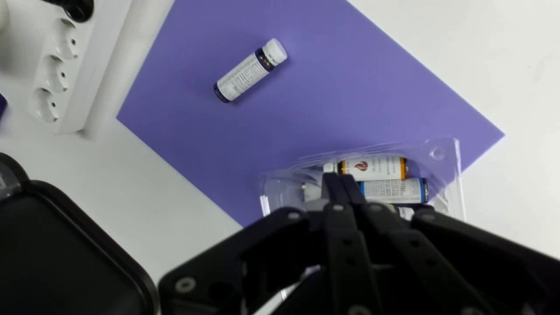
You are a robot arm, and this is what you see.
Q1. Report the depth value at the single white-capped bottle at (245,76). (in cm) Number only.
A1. 31.0

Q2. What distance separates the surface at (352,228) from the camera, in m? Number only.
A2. 0.108

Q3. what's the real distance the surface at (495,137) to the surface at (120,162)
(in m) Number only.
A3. 0.420

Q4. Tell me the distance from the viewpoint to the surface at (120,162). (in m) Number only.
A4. 0.416

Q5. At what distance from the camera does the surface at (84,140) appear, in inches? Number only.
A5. 16.5

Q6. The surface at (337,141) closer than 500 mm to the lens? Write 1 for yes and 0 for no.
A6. 1

